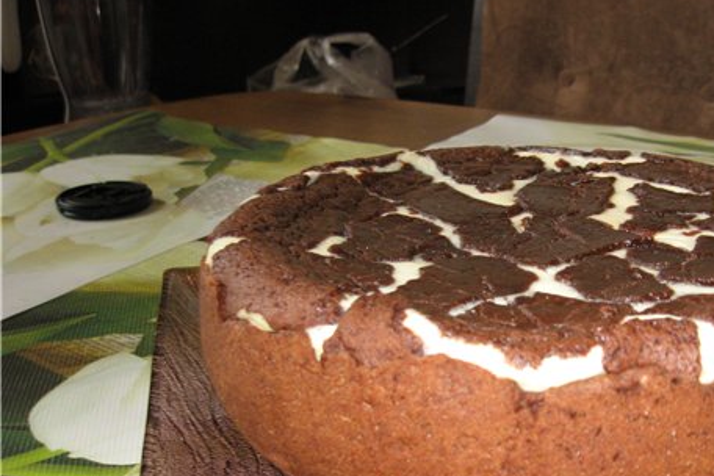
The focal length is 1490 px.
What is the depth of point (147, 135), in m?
0.95
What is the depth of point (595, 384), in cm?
50.2
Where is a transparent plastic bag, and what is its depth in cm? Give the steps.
Location: (331, 68)
Edges: (248, 79), (392, 64)
Size in pixels = sqrt((392 - 248)**2 + (79 - 64)**2) = 145 px
True size ~ 11.5 cm
Depth = focal length * true size / size in pixels = 1490 * 11.5 / 145 = 118.2 cm
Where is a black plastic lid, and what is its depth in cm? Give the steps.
Location: (104, 201)
Edges: (57, 205), (152, 194)
Size in pixels = sqrt((152 - 57)**2 + (205 - 194)**2) = 96 px
True size ~ 5.2 cm
Depth = focal length * true size / size in pixels = 1490 * 5.2 / 96 = 80.7 cm
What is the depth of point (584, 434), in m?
0.50
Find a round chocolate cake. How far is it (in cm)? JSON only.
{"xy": [544, 340], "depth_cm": 50.4}
